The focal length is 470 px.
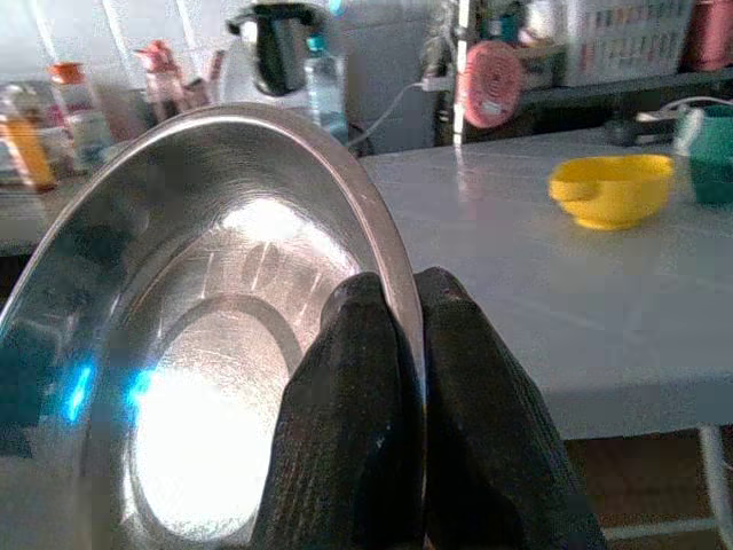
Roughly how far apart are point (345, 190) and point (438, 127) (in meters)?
1.209

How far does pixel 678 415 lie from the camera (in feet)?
0.879

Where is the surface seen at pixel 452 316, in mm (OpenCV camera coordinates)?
(13, 7, 73)

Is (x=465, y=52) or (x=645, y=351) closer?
(x=645, y=351)

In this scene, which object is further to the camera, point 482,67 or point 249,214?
point 482,67

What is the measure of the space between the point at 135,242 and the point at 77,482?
8.3 centimetres

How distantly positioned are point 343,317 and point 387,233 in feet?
0.065

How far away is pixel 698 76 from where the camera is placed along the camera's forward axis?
0.898m

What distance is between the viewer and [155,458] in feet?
0.498

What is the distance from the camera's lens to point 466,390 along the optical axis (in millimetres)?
62

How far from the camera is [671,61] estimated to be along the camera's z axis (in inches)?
35.17

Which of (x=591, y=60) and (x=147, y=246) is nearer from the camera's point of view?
(x=147, y=246)

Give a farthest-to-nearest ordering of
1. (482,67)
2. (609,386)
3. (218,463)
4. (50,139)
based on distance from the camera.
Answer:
1. (50,139)
2. (482,67)
3. (609,386)
4. (218,463)

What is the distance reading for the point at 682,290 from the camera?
0.349 m

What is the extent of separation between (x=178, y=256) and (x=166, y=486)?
3.03 inches

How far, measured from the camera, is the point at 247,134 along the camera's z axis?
122 mm

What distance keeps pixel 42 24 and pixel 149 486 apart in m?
1.451

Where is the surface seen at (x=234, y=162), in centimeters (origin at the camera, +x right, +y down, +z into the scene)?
(-4.0, -3.3, 13.8)

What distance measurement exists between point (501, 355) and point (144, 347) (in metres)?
0.143

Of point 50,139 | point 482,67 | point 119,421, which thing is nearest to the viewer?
point 119,421

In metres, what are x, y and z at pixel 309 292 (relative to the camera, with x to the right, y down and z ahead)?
(-0.017, 0.006, 0.135)

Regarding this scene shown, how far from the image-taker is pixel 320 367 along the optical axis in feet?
0.218

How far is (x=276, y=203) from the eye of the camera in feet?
0.471
